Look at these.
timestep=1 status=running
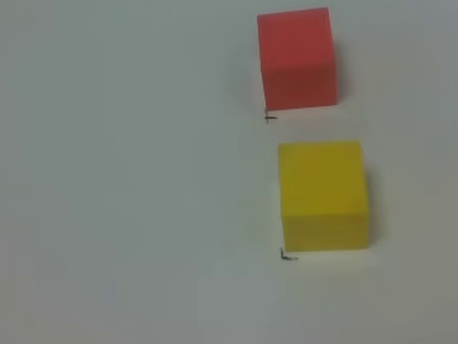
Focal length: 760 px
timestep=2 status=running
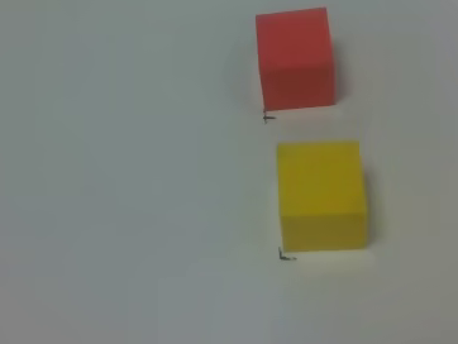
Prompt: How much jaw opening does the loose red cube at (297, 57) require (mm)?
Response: 39

